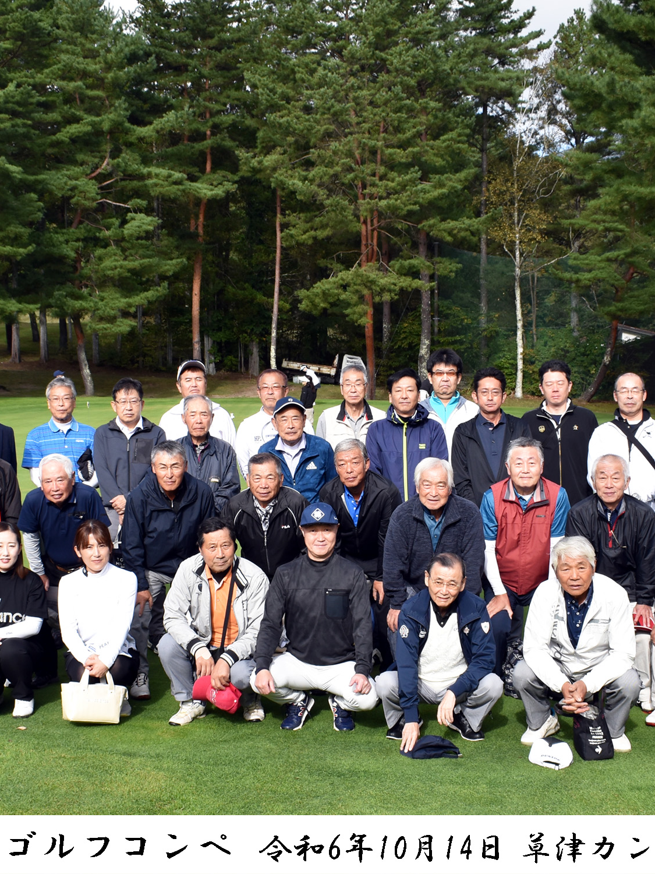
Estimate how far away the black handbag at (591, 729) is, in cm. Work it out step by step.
Endpoints: (598, 692), (611, 758)
Physical size ≈ 36.3 cm
Apparent size = √((611 − 598)² + (758 − 692)²) = 67 px
Focal length ≈ 900 px
Depth = focal length × physical size ÷ apparent size = 900 × 36.3 ÷ 67 = 487.6 cm
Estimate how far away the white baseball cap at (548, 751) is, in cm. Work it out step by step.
Endpoints: (528, 755), (572, 754)
Physical size ≈ 23.2 cm
Apparent size = √((572 − 528)² + (755 − 754)²) = 44 px
Depth = focal length × physical size ÷ apparent size = 900 × 23.2 ÷ 44 = 474.5 cm
